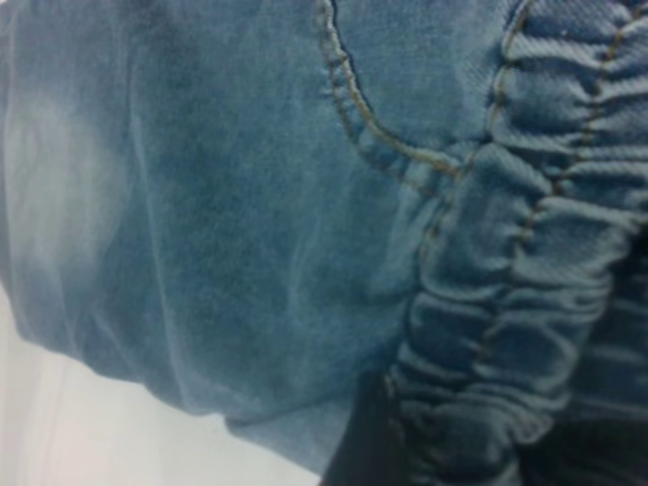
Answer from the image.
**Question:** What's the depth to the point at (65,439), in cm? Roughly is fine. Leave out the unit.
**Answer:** 40

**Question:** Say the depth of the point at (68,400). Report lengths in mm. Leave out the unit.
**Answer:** 399

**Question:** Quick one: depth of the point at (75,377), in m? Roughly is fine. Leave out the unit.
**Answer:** 0.39

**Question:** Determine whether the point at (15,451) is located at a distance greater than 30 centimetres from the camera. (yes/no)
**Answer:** yes

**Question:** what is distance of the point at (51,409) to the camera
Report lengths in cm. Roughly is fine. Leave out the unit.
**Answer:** 42

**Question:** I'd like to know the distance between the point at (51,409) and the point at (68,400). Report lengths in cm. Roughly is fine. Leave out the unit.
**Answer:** 3

